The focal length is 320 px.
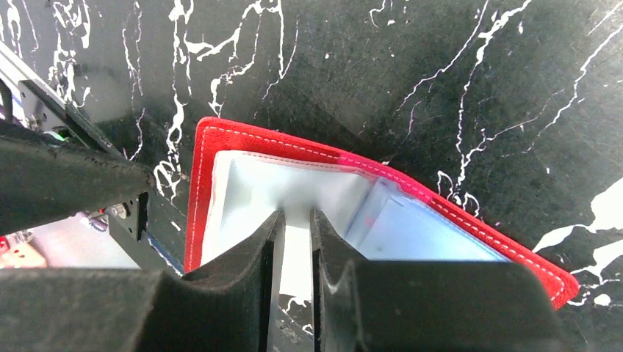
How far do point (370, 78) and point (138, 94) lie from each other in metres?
0.17

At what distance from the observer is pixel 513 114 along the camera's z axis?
10.5 centimetres

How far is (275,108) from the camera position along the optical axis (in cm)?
15.8

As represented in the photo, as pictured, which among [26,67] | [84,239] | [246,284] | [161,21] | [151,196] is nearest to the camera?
[246,284]

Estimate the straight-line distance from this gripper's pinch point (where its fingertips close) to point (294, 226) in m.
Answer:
0.006

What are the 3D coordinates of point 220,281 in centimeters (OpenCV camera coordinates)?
(-2.0, 2.2, 6.8)

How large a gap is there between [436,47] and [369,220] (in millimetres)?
77

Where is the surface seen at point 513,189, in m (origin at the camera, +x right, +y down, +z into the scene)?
(0.072, 0.004, 0.113)

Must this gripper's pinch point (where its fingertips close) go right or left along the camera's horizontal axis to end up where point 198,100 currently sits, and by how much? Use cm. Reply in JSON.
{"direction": "left", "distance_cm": 5.9}

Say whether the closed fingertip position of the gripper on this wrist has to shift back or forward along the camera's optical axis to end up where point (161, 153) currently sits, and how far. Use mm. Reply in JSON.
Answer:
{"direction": "forward", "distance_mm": 82}

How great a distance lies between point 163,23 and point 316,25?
4.06 inches

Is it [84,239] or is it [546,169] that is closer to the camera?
[546,169]

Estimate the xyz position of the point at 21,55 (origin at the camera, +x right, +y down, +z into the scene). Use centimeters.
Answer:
(-28.0, -12.0, 30.4)

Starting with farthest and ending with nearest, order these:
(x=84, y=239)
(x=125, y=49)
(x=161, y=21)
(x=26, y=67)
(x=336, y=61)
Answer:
1. (x=84, y=239)
2. (x=26, y=67)
3. (x=125, y=49)
4. (x=161, y=21)
5. (x=336, y=61)

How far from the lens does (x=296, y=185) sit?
14.0cm

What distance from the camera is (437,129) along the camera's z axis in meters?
0.12

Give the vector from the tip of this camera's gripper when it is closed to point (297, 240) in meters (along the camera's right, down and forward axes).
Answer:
(0.000, 0.013, 0.009)

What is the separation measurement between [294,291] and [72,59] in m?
0.25

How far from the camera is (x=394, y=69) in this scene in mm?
120

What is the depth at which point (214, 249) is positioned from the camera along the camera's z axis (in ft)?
0.51

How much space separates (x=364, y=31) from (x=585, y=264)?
115 mm

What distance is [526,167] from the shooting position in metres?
0.11

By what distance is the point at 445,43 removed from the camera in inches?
4.26

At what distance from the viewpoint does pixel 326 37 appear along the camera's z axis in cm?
13.1

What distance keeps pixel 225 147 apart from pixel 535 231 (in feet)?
0.40

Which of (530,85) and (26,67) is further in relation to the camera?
(26,67)

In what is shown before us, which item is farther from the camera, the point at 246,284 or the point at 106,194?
the point at 106,194
